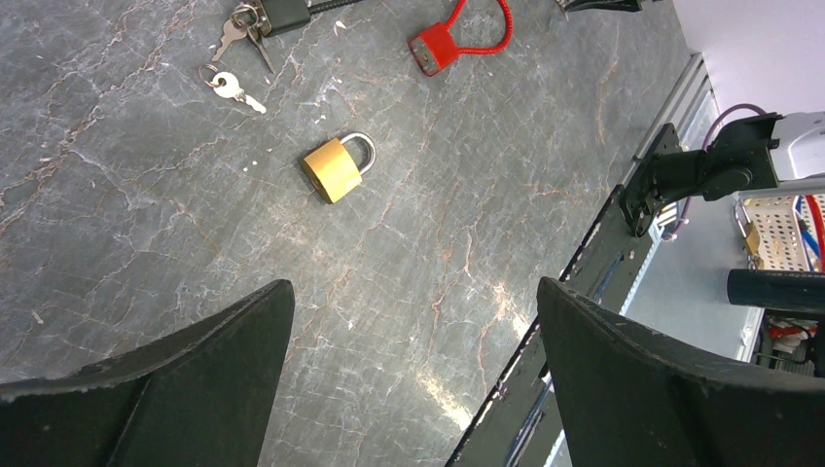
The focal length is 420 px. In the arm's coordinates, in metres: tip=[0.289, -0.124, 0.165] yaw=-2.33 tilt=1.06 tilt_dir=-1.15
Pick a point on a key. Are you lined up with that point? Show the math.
Key: pixel (228, 88)
Spot straight below the gripper: (279, 273)
Offset right in the image: about -0.035 m
Offset up in the image: about 0.116 m
Image right, in the arm's axes = (cos(yaw), sin(yaw)) = (cos(-2.33), sin(-2.33)) = (-0.688, -0.725)
Image up, in the arm's axes = (-sin(yaw), cos(yaw)) = (0.725, -0.688)
Move = offset right * image right + offset up * image up = -0.035 * (-0.688, -0.725) + 0.116 * (0.725, -0.688) = (0.108, -0.054) m
Goal = tip + move = (0.289, -0.124) + (0.108, -0.054) = (0.397, -0.178) m
Distance to move = sqrt(0.108^2 + (-0.054)^2) = 0.121 m
Lined up (within 0.02 m)? 0.121 >= 0.02, so no
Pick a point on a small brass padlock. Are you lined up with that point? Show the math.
Small brass padlock: pixel (334, 172)
Spot straight below the gripper: (279, 273)
Offset right in the image: about 0.032 m
Offset up in the image: about 0.068 m
Image right, in the arm's axes = (cos(yaw), sin(yaw)) = (cos(-2.33), sin(-2.33)) = (-0.688, -0.725)
Image up, in the arm's axes = (-sin(yaw), cos(yaw)) = (0.725, -0.688)
Move = offset right * image right + offset up * image up = 0.032 * (-0.688, -0.725) + 0.068 * (0.725, -0.688) = (0.027, -0.070) m
Goal = tip + move = (0.289, -0.124) + (0.027, -0.070) = (0.316, -0.194) m
Distance to move = sqrt(0.027^2 + (-0.070)^2) = 0.075 m
Lined up (within 0.02 m)? 0.075 >= 0.02, so no
